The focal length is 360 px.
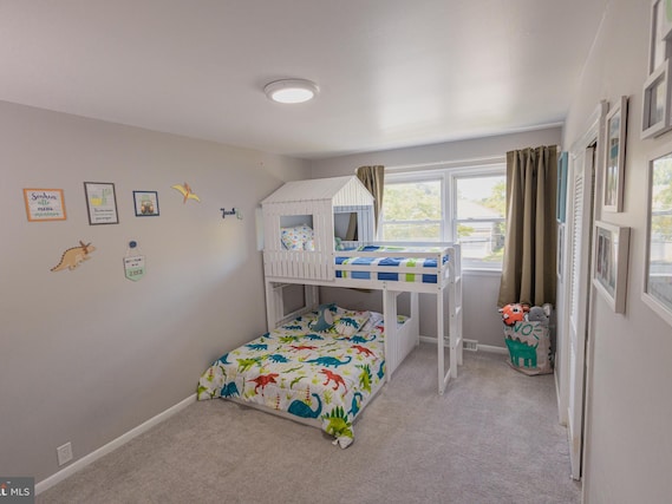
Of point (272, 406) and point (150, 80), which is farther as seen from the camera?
point (272, 406)

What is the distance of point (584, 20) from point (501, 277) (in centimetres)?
271

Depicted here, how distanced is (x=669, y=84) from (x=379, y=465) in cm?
233

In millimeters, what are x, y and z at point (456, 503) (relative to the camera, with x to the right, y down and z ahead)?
(658, 1376, 1961)

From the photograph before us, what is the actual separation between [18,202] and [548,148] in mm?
4142

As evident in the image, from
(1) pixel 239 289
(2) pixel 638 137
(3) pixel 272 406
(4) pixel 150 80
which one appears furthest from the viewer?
(1) pixel 239 289

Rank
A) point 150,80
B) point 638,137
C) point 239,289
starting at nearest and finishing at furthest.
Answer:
point 638,137 → point 150,80 → point 239,289

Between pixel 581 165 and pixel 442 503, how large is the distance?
2051mm

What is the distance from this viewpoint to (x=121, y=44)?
141 cm

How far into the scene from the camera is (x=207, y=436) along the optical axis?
2647mm

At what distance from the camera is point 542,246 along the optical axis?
3.42 metres

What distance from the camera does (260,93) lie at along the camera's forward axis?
81.5 inches

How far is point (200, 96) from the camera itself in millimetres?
2061

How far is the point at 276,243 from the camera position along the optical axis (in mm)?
3758

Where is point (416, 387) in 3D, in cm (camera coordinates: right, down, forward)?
(72, 123, 324)

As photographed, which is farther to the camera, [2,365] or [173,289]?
[173,289]

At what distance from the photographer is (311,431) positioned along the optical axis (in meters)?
2.67

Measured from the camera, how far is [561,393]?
2652 mm

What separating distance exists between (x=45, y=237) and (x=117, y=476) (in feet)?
5.17

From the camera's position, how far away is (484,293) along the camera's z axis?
3.91m

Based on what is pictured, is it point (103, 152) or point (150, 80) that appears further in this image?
point (103, 152)

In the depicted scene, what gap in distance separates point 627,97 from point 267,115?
203 centimetres

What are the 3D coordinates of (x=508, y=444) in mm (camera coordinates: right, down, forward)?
(1164, 1301, 2428)
